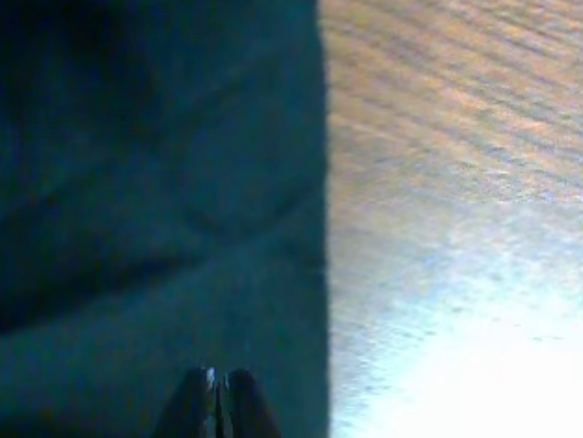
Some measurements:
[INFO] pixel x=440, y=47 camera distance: 17.7 cm
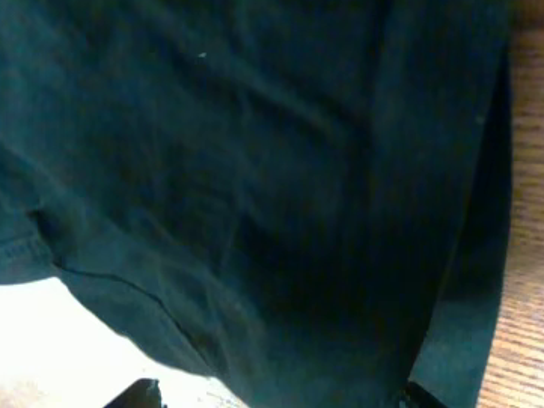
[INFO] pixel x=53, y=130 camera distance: 15.5 cm
